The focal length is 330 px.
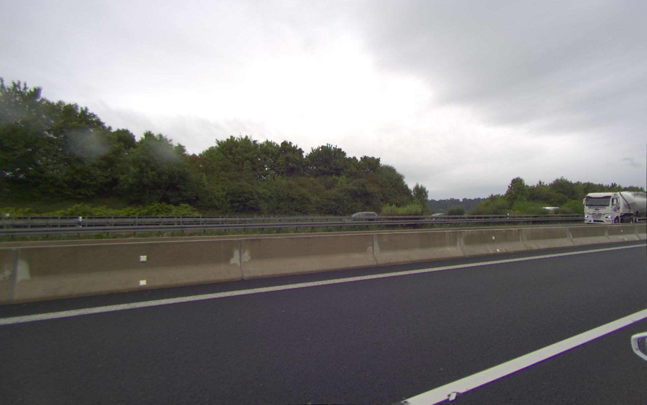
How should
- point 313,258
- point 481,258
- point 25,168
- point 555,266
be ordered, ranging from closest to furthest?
point 313,258
point 555,266
point 481,258
point 25,168

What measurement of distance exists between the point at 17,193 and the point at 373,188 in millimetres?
44824

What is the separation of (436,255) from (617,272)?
161 inches

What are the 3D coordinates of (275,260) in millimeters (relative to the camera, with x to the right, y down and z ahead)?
(-1113, 1158, 7273)

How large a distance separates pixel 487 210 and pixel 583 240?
24083mm

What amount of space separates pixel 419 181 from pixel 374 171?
1139 centimetres

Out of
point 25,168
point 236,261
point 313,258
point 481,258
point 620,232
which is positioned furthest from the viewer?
point 25,168

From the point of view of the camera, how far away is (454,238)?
10430 millimetres

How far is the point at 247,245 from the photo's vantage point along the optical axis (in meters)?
7.03

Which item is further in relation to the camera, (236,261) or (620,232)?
(620,232)

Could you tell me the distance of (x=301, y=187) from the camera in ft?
161

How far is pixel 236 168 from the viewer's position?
50111 millimetres

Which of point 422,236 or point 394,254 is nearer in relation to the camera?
point 394,254

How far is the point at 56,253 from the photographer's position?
5.39 metres

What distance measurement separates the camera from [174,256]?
627cm

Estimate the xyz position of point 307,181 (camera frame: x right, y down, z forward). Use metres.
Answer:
(-2.85, -3.47, 52.03)

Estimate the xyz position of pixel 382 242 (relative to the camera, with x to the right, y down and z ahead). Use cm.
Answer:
(154, 97, 894)

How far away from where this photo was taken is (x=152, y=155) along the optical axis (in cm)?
3674

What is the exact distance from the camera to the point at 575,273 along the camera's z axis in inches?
302

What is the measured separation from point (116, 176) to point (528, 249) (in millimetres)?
44029

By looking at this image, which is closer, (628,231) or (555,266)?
(555,266)

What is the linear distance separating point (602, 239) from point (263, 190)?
124 feet

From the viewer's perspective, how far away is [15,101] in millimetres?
33723
